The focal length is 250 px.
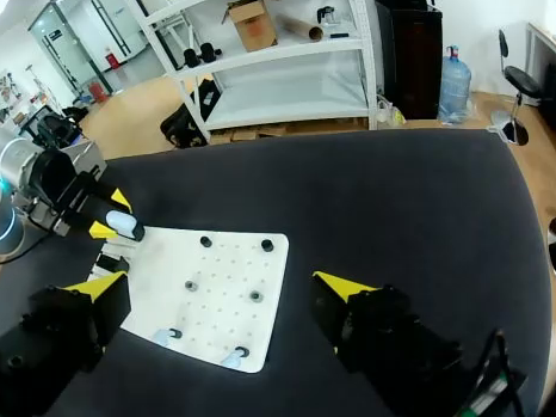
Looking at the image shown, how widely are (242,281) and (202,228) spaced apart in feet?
0.343

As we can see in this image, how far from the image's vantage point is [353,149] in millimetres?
359

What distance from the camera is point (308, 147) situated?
1.255 feet

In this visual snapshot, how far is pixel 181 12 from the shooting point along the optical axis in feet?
4.210

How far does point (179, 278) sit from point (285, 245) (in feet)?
0.447

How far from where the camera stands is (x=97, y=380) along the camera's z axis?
0.211 metres

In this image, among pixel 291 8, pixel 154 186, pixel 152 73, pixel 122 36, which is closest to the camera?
pixel 154 186

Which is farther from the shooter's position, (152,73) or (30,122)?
(152,73)

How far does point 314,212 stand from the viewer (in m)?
0.313

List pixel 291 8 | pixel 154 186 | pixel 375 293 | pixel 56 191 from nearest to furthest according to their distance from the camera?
pixel 375 293, pixel 56 191, pixel 154 186, pixel 291 8

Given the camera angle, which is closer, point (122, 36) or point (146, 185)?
point (146, 185)

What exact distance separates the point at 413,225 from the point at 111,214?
0.402 m

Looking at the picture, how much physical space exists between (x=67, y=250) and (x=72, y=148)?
307 millimetres

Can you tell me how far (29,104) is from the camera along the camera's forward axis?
7.696 ft

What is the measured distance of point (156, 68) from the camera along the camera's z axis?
122.10 inches

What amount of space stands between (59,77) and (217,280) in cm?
499.3

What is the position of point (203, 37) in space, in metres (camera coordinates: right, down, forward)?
(-0.476, -1.211, 1.435)

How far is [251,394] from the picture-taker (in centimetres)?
19.9

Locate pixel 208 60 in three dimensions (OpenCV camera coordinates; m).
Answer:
(-0.367, -0.846, 1.222)

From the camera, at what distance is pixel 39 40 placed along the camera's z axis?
1998mm

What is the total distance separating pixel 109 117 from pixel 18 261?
3219 millimetres

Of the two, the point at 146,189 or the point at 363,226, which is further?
the point at 146,189

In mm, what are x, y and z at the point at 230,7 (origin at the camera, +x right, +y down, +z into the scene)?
(-190, -1040, 993)
